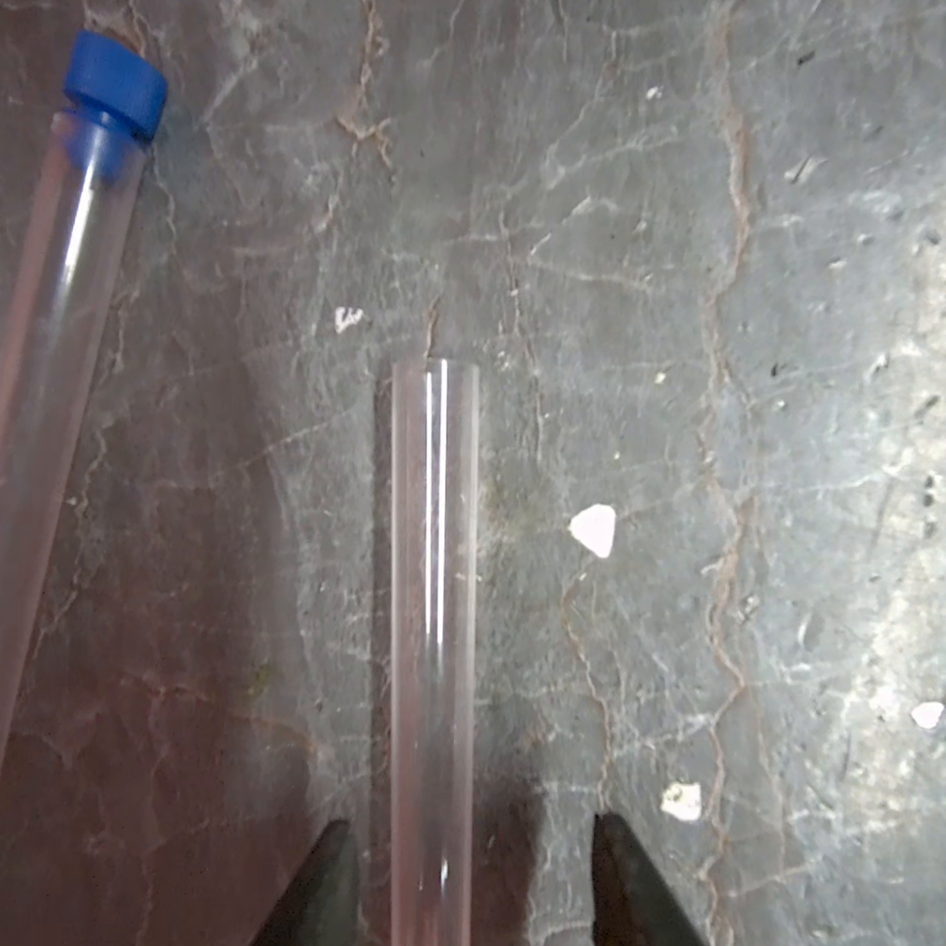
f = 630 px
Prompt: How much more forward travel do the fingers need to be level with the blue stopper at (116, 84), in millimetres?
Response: ~71 millimetres.

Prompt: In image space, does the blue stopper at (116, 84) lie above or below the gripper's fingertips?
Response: Above.

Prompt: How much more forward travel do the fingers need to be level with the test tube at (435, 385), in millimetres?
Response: ~52 millimetres.

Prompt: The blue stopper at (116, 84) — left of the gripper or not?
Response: Yes.

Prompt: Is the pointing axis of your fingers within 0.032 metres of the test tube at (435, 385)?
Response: No.

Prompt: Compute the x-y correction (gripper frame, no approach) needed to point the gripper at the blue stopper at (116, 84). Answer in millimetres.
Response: 66 millimetres to the left / 98 millimetres up.

